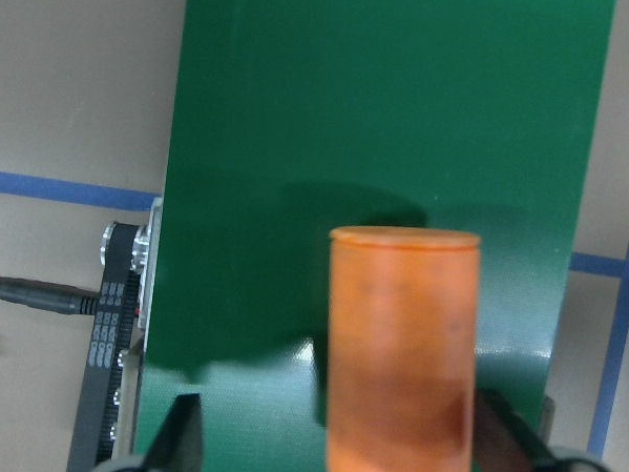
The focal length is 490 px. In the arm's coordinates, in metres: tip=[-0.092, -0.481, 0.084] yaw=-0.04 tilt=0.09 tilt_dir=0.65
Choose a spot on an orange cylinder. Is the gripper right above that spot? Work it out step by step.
Orange cylinder: at (403, 283)
Going straight down, the gripper lands at: (333, 406)
Offset right in the image ≈ 0.017 m
Offset up in the image ≈ 0.043 m
Image right, in the arm's axes = (cos(yaw), sin(yaw)) = (cos(-0.04), sin(-0.04)) = (0.999, -0.040)
Image up, in the arm's axes = (-sin(yaw), cos(yaw)) = (0.040, 0.999)
Move = offset right × image right + offset up × image up = 0.017 × (0.999, -0.040) + 0.043 × (0.040, 0.999) = (0.019, 0.042) m
Target = tip + move = (-0.092, -0.481) + (0.019, 0.042) = (-0.073, -0.439) m
Distance to move = √(0.019² + 0.042²) = 0.046 m
Lined up (within 0.02 m)? 0.046 ≥ 0.02, so no
